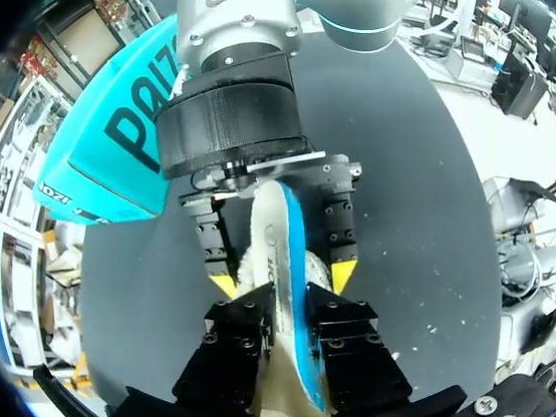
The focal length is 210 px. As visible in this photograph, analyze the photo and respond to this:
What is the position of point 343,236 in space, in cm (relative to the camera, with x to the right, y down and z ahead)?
(4.6, 1.9, 14.2)

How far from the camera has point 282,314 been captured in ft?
0.336

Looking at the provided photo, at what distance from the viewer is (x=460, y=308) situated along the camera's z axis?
0.133 meters

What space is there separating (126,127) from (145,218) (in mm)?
126

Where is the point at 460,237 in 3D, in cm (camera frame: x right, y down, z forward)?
(18.7, 3.0, 15.8)

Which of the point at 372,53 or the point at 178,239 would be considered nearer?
the point at 178,239

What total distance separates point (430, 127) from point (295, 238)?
0.791 ft

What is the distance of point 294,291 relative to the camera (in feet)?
0.344

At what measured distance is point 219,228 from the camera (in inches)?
6.36

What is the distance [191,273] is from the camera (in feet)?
0.710

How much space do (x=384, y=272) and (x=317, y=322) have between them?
122 millimetres

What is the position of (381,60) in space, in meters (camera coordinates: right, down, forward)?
(0.178, -0.262, 0.273)

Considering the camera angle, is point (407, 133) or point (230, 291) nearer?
point (230, 291)

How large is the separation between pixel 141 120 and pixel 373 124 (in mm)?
287

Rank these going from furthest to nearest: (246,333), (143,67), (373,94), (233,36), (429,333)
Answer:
1. (373,94)
2. (143,67)
3. (429,333)
4. (233,36)
5. (246,333)

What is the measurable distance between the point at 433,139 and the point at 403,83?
116 millimetres

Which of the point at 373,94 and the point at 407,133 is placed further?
the point at 373,94

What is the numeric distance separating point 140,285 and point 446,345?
0.365 metres

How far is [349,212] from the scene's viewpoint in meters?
0.140

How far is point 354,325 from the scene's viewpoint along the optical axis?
72 millimetres

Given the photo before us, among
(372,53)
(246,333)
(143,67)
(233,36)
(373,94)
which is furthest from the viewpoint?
(372,53)

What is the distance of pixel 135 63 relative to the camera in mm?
174

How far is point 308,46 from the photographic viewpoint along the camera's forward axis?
0.325m
